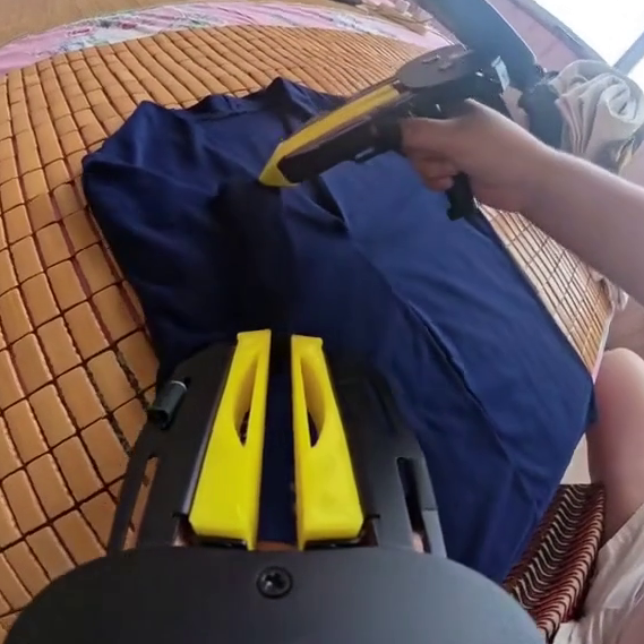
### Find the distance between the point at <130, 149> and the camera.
21.2 cm

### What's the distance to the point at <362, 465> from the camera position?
7.3 cm

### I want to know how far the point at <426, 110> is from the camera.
16.4 cm

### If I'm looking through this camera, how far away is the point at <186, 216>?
21.1 cm

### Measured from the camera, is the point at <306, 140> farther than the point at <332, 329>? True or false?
false

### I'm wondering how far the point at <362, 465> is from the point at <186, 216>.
20.8 cm

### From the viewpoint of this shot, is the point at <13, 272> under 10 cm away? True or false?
false

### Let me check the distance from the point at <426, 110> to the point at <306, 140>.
7.7 cm

